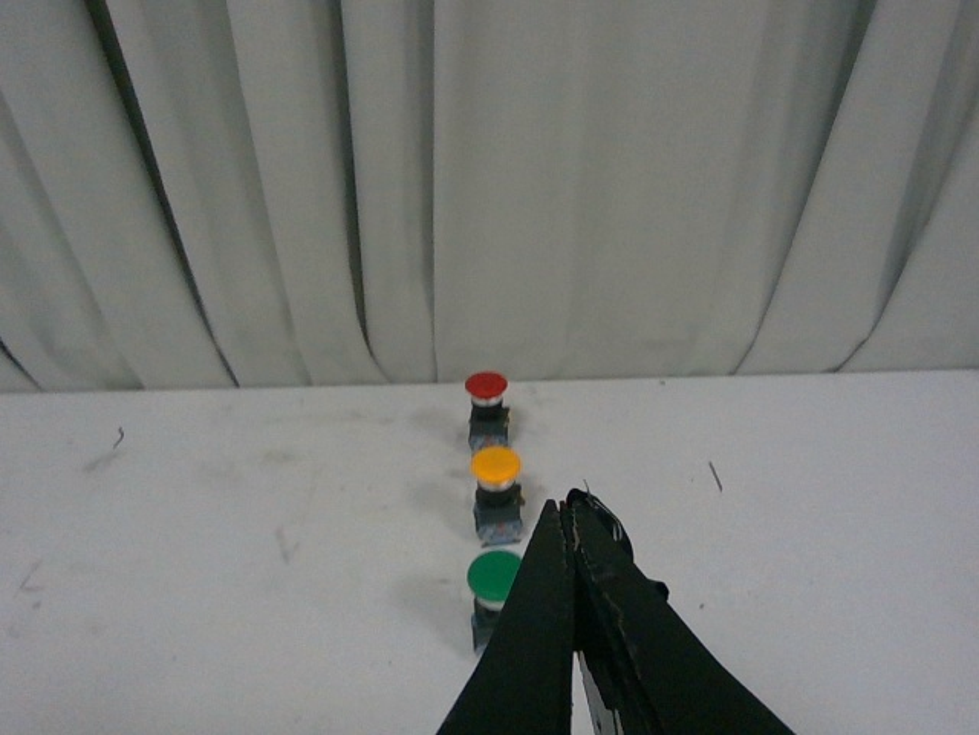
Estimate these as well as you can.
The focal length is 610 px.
Grasp planning: width of the yellow button at <494, 466>?
Answer: 3.6 cm.
Do you think the red-capped button at <484, 386> or the green button at <491, 574> is closer to the camera?
Answer: The green button.
Need depth of the yellow button at <494, 466> from the camera.
Answer: 45.0 cm.
